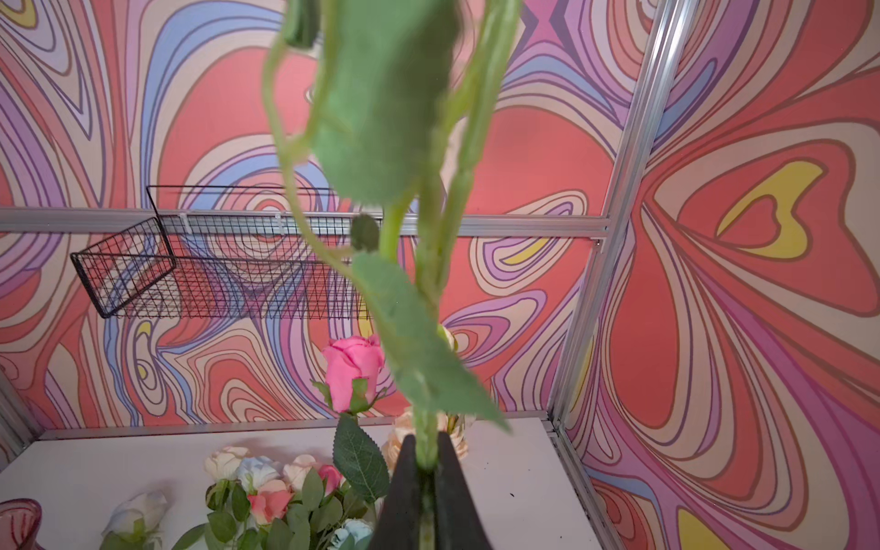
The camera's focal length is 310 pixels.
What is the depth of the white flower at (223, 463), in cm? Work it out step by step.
Physical span ≈ 7.3 cm
Opposite edges: (203, 465), (240, 462)
Span in pixels = √((240 - 203)² + (465 - 462)²) = 37 px
Depth = focal length × physical span / span in pixels = 310 × 7.3 / 37 = 61.2 cm
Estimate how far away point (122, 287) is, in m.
0.587
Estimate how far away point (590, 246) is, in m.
0.606
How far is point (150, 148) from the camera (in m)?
0.500
